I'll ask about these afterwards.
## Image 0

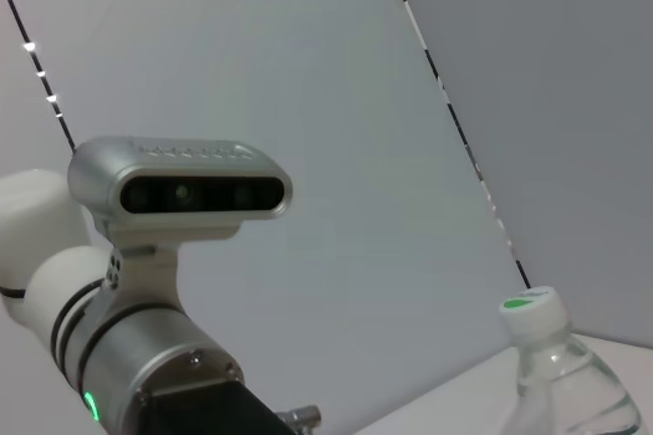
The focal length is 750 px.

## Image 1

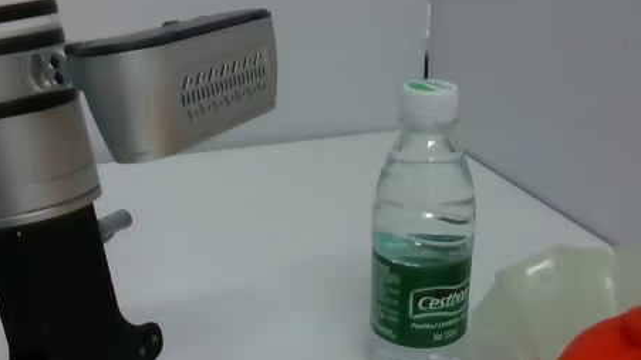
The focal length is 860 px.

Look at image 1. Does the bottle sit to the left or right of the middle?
right
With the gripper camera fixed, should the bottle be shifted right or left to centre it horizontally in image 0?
left
